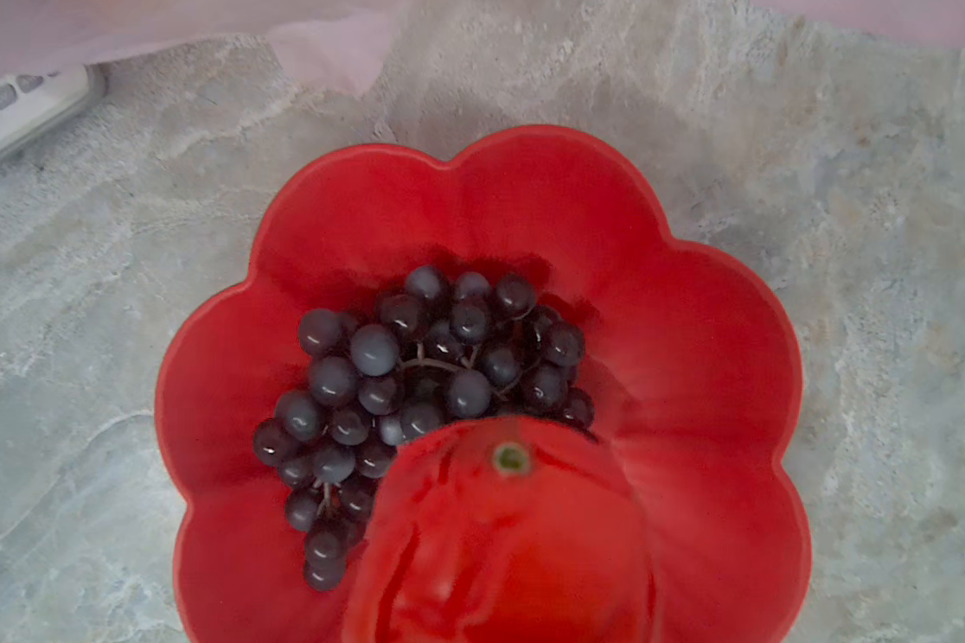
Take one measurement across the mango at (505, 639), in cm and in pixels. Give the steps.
Physical size: about 3.8 cm
Endpoints: (341, 636), (652, 642)
Size in pixels = sqrt((652 - 341)^2 + (642 - 636)^2) = 311 px
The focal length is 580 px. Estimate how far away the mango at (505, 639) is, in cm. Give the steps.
Depth = focal length * physical size / size in pixels = 580 * 3.8 / 311 = 7.1 cm
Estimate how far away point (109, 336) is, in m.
0.281
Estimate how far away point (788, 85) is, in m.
0.254
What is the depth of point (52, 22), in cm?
25.9
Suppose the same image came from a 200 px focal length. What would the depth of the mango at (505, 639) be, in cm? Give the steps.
Depth = focal length * physical size / size in pixels = 200 * 3.8 / 311 = 2.4 cm
